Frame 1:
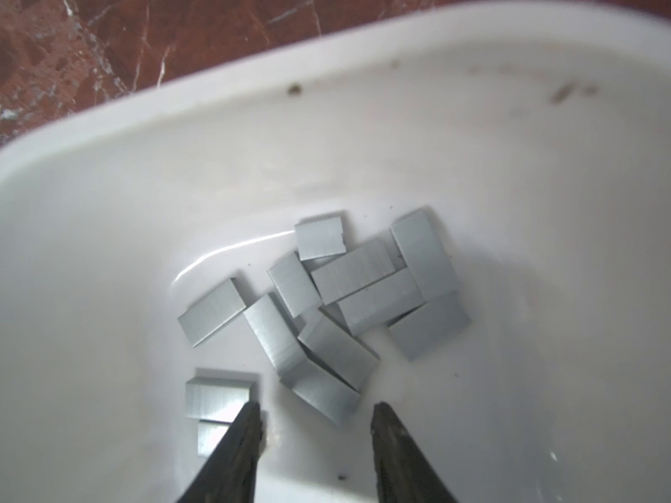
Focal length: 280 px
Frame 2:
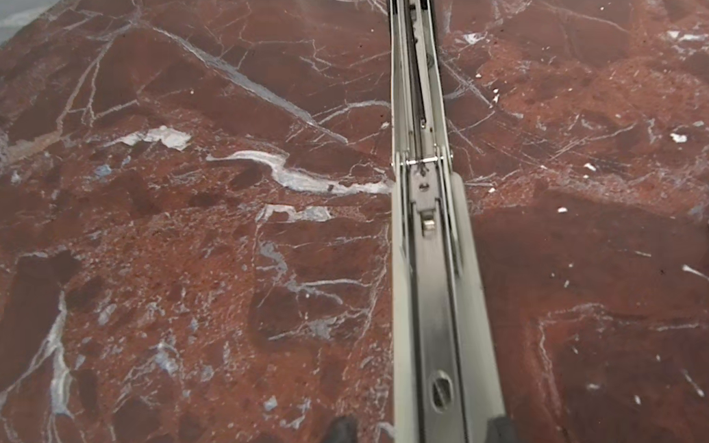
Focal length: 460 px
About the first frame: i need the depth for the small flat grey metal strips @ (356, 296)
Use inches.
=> Approx. 4.1 inches.
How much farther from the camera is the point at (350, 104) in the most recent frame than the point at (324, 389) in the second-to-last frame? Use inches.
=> 5.9 inches.
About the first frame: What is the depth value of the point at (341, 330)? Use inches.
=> Approx. 4.1 inches.
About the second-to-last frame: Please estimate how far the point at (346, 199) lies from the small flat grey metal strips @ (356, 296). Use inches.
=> Approx. 1.3 inches.
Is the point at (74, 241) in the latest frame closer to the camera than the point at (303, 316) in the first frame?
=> No.
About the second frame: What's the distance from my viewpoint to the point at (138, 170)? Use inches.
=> Approx. 10.5 inches.
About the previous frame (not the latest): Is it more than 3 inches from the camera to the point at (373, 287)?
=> Yes.
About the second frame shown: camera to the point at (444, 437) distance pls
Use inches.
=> Approx. 5.3 inches.
